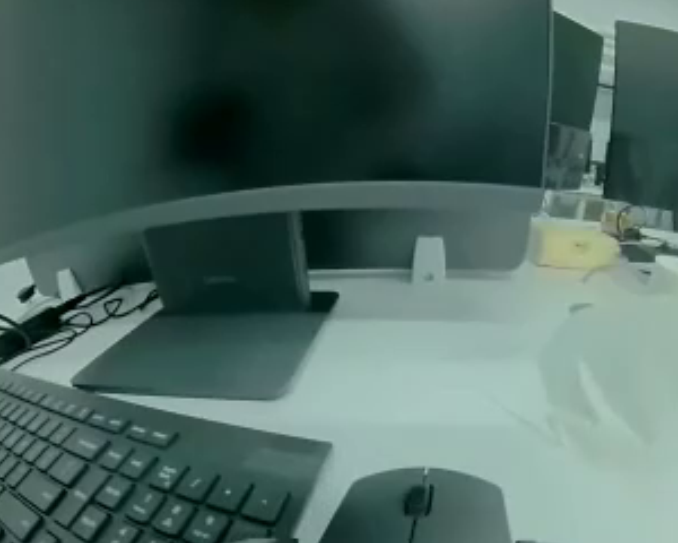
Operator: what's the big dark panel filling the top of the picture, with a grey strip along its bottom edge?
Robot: a computer monitor
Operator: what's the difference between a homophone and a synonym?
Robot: Homophones sound the same but differ in meaning, while synonyms are different words with nearly the same meaning.
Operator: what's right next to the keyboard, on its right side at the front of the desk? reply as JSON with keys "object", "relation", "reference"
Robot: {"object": "mouse", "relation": "right of", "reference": "keyboard"}
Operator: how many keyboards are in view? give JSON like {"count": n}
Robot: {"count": 1}
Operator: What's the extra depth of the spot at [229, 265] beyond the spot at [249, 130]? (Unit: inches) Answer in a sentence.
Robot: With the spot at [249, 130] set to zero depth, the spot at [229, 265] sits at 4.3 in.
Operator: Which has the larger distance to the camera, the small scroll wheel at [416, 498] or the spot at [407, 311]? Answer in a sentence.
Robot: Of the small scroll wheel at [416, 498] and the spot at [407, 311], the camera is farther from the spot at [407, 311].
